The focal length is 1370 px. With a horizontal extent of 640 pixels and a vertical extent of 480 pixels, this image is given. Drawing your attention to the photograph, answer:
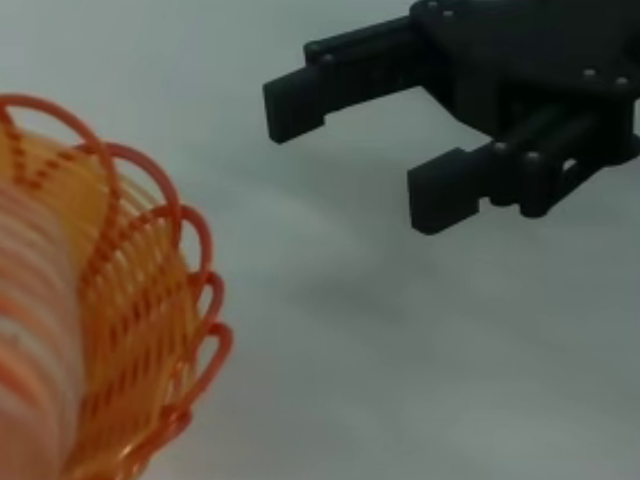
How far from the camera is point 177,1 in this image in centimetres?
64.5

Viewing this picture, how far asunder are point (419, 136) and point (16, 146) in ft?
0.809

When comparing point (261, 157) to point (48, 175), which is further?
point (261, 157)

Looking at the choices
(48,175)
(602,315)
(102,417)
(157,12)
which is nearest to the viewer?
(102,417)

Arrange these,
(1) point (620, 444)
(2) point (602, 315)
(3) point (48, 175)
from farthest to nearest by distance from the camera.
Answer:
(2) point (602, 315) → (1) point (620, 444) → (3) point (48, 175)

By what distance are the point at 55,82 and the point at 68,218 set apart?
0.161 meters

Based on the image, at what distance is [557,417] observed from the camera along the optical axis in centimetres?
42.7

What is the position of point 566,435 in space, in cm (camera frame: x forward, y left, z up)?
(41.9, -7.2, -5.8)

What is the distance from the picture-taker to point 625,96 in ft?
1.246

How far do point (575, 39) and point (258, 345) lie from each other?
0.126 metres

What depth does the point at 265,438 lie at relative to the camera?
0.369m

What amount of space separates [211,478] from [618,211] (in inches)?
11.45

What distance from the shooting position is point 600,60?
389 mm

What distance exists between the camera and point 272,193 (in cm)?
49.8

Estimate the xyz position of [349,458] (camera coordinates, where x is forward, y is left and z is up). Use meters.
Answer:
(0.373, -0.008, -0.059)

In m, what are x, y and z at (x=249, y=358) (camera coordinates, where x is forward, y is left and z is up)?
(0.399, 0.020, -0.034)

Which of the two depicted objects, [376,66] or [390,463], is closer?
[390,463]

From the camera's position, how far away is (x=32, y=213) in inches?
13.00

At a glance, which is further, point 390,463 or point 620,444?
point 620,444

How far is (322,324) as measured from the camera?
429mm

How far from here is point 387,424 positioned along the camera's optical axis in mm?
393

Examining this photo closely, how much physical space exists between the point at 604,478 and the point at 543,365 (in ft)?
0.178
